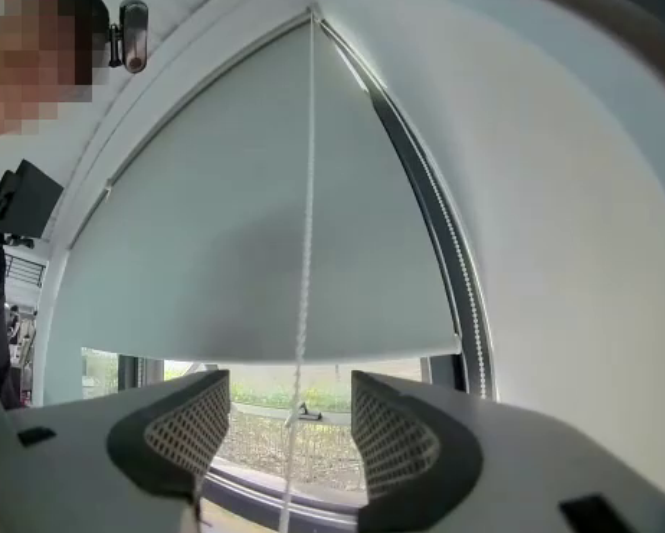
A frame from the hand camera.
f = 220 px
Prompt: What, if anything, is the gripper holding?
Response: It isn't holding anything; its jaws are open, with a pale cord hanging between them.

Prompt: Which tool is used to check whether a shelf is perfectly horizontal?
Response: A spirit level

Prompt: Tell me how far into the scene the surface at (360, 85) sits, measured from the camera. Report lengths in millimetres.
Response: Close to 444 millimeters.

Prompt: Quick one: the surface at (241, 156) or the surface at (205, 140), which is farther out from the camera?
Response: I think the surface at (205, 140).

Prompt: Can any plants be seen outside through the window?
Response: Yes, some green plants can be seen outside.

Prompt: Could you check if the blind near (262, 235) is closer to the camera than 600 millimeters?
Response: yes

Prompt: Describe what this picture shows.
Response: An open gripper faces a window mostly covered by a pale roller blind, with a pale cord hanging in front and some greenery visible outside below the blind.

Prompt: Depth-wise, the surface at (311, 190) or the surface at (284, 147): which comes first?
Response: Pretty sure it's the surface at (311, 190).

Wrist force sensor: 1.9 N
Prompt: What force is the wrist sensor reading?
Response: 1.9 N

